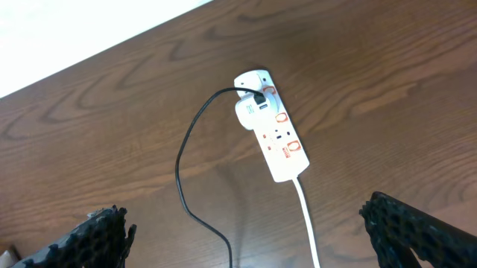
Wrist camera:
Prompt: How much distance separates the camera from the socket at (272, 138)? I need it in cm. No need to be exact. Format: JSON
Response: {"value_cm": 41}

Prompt: Looking at the gripper, is the socket at (272, 138) off to its left or its right? Format: JSON
Response: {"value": "right"}

